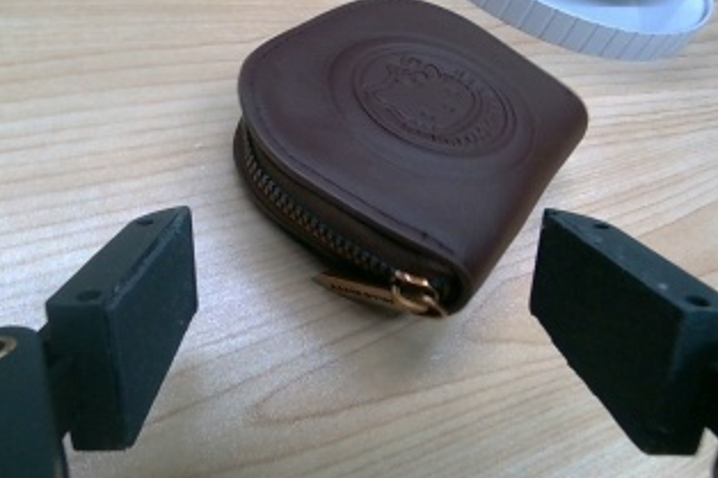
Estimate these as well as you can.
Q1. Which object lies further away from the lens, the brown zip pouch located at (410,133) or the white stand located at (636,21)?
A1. The white stand.

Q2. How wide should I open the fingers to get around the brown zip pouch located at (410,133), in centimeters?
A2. Approx. 8.4 cm.

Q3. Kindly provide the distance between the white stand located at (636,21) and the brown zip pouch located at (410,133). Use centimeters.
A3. Approx. 18.0 cm.

